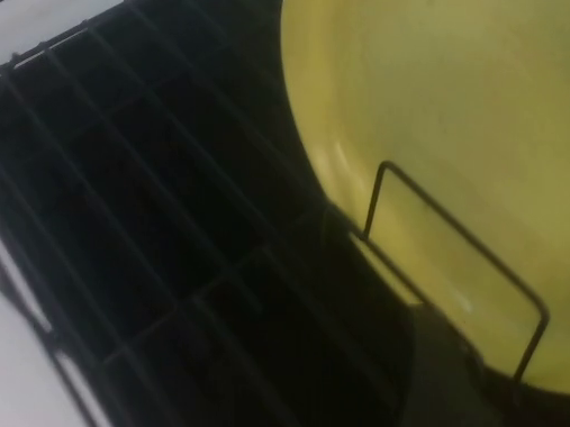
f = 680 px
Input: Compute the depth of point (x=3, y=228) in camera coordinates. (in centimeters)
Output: 37.1
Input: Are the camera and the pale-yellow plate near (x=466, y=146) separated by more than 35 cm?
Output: No.
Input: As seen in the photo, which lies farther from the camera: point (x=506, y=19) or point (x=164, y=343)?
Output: point (x=164, y=343)
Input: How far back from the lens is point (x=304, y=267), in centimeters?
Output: 34.2
